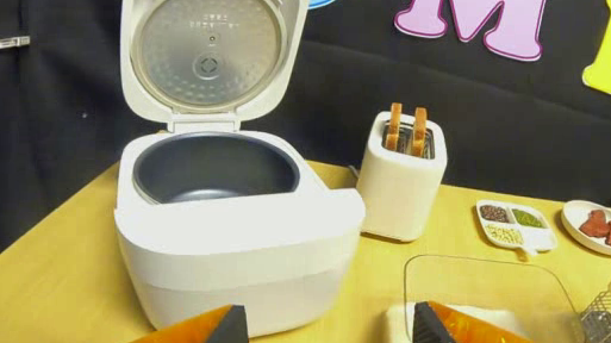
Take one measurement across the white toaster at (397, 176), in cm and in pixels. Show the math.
Physical span ~ 12.0 cm
Endpoints: (362, 168), (438, 186)
Span in the image = sqrt((438 - 362)**2 + (186 - 168)**2) = 78 px
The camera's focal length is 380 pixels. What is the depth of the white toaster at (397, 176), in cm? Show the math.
Distance = focal length * physical span / span in the image = 380 * 12.0 / 78 = 58.5 cm
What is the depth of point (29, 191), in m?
0.793
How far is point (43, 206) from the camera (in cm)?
83.4
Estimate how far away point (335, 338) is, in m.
0.390
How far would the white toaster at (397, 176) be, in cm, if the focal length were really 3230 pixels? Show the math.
Distance = focal length * physical span / span in the image = 3230 * 12.0 / 78 = 496.9 cm
